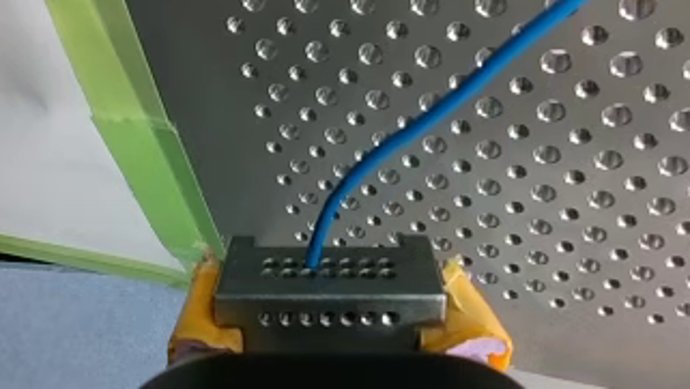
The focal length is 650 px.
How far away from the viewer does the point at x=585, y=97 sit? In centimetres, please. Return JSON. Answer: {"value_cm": 21.6}
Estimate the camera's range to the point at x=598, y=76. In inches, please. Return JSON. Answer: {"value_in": 8.2}
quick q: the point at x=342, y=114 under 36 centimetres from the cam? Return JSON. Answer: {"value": true}
